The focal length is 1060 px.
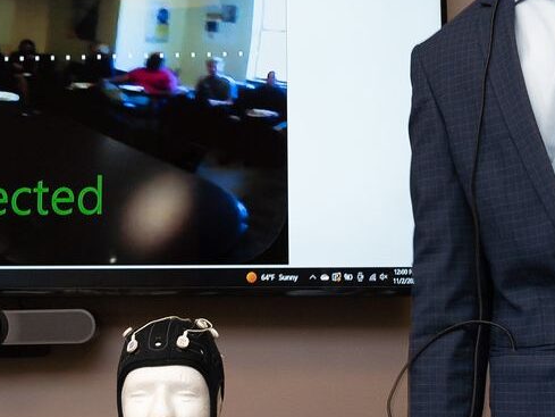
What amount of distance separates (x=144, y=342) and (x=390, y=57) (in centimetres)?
91

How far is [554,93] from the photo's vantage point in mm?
1356

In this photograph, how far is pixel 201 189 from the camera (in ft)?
7.70

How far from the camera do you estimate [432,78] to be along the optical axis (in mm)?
1492

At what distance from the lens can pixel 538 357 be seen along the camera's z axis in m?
1.30

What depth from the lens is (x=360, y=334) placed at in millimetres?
2393

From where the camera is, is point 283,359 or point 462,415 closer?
point 462,415

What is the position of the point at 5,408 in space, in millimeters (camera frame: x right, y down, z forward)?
(-621, 454, 2424)

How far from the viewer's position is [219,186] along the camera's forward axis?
2342 mm

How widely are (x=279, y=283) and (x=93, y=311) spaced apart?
438mm

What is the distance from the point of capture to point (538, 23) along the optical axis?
142cm

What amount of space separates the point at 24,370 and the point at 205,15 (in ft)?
2.99

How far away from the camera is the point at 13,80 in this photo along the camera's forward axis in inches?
93.8

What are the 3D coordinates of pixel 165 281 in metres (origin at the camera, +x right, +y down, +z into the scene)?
(-0.25, 0.16, 2.33)

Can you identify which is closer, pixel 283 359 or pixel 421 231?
pixel 421 231

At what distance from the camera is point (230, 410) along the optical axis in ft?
7.87

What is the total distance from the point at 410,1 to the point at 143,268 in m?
0.83

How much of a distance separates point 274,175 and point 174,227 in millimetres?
249

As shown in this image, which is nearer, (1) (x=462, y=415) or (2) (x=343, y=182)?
(1) (x=462, y=415)

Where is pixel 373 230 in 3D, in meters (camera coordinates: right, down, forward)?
(0.21, 0.05, 2.32)

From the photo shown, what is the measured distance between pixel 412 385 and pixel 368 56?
1.07 m
